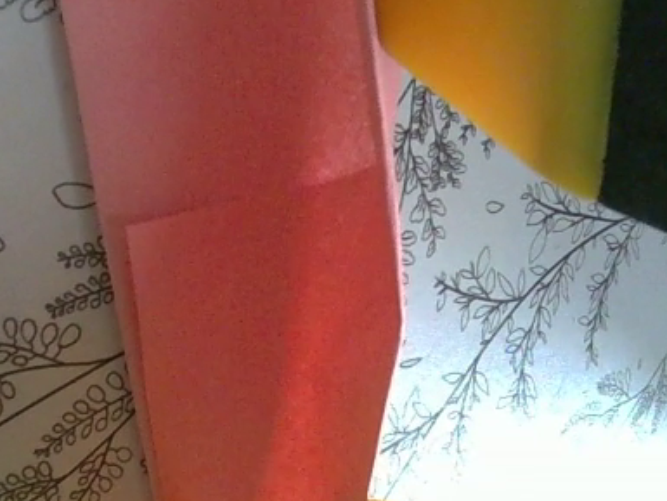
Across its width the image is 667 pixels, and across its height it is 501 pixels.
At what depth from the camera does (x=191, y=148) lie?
0.281ft

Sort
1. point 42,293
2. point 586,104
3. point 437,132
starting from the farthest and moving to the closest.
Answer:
point 437,132 → point 42,293 → point 586,104

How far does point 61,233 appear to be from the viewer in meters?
0.083

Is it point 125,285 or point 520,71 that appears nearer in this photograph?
point 520,71

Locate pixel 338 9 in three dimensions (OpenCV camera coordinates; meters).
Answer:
(0.000, -0.030, 0.086)

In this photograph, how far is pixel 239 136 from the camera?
8.7cm

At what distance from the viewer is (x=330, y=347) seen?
0.091 metres

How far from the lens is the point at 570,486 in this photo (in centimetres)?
17.0

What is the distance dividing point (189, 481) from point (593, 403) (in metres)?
0.119

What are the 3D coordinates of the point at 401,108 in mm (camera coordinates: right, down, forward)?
(12, -25, 123)

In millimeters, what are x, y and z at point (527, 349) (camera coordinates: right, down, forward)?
(43, 22, 153)

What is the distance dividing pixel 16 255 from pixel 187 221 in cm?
2.2

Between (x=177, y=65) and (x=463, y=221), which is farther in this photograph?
(x=463, y=221)

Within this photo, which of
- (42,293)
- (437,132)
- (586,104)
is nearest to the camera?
(586,104)

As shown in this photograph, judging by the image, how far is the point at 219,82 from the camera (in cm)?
8.5

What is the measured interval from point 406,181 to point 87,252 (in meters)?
0.061

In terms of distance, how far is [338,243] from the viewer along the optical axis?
0.090m

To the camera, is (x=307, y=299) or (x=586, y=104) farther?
(x=307, y=299)

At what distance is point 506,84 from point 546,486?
0.125 metres

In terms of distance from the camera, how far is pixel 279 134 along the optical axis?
0.087m

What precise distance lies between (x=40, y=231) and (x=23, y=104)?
1.5 centimetres

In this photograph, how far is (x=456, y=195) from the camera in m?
0.134

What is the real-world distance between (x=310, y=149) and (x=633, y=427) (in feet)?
0.474
